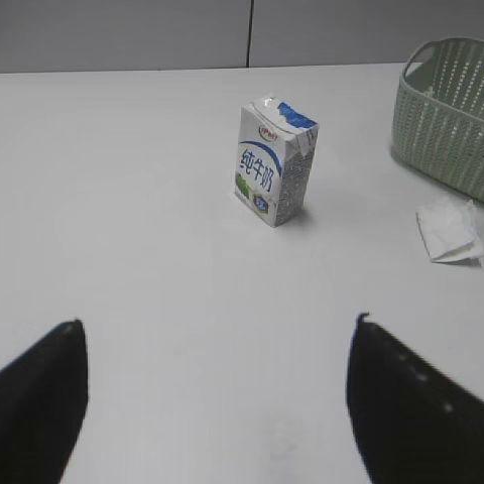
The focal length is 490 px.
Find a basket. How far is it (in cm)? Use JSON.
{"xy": [469, 120], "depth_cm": 45.4}
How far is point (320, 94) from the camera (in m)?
0.656
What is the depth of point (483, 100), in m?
0.572
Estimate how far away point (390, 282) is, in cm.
43.8
